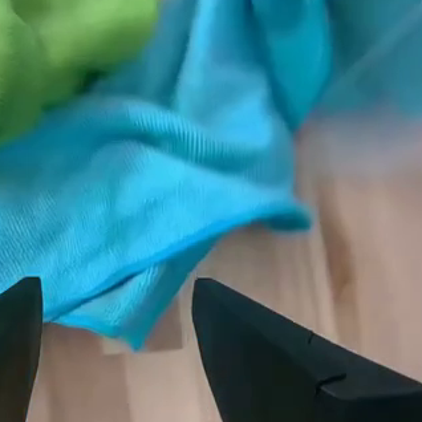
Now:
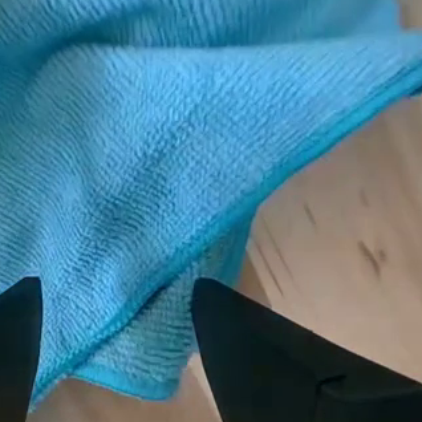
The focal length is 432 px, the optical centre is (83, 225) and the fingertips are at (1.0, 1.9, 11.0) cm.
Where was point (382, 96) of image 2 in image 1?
[254, 214]
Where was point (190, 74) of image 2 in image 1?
[181, 173]
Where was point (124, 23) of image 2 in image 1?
[159, 138]
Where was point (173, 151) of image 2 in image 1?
[159, 206]
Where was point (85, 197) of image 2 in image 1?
[104, 216]
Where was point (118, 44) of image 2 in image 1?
[153, 146]
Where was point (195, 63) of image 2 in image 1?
[186, 169]
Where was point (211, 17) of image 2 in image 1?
[200, 151]
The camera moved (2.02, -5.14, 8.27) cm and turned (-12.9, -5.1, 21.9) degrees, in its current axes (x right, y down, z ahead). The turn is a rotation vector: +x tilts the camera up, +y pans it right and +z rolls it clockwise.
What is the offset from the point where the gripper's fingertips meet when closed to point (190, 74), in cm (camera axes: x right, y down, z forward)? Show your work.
Same point in image 1: (181, 173)
Lens distortion: small
Corrected for the turn = (181, 173) rotated by (12.9, 5.1, -21.9) degrees = (181, 25)
Disparity in y = 25 - 74 = -49 px
Pixels from centre = 25 - 225 = -200 px
Depth = (focal length * move down - pixels from centre * move ahead) / disparity = (432 * (-5.14) - (-200) * 8.27) / (-49) = (-2220.48 - (-1654)) / (-49) = -566.48 / (-49) = 11.6 cm
Right of the camera = (x - centre x) * depth / focal length = (190 - 83) * 11.6 / 432 = 2.9 cm
Down from the camera = (y - centre y) * depth / focal length = (74 - 225) * 11.6 / 432 = -4.1 cm
Offset = (right, down, depth) - fingertips = (2.9, -4.1, 11.6) - (1.0, 1.9, 11.0) = (1.9, -6.0, 0.6) cm
Would closing now pinch that exact spot? no
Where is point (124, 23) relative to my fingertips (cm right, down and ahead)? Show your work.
Same point in image 1: (159, 138)
Lens distortion: small
Corrected for the turn = (159, 138) rotated by (12.9, 5.1, -21.9) degrees = (145, -3)
Disparity in y = -3 - 23 = -26 px
Pixels from centre = -3 - 225 = -228 px
Depth = (focal length * move down - pixels from centre * move ahead) / disparity = (432 * (-5.14) - (-228) * 8.27) / (-26) = (-2220.48 - (-1885.56)) / (-26) = -334.92 / (-26) = 12.9 cm
Right of the camera = (x - centre x) * depth / focal length = (124 - 83) * 12.9 / 432 = 1.2 cm
Down from the camera = (y - centre y) * depth / focal length = (23 - 225) * 12.9 / 432 = -6.0 cm
Offset = (right, down, depth) - fingertips = (1.2, -6.0, 12.9) - (1.0, 1.9, 11.0) = (0.2, -7.9, 1.9) cm
Would closing now pinch that exact spot? no
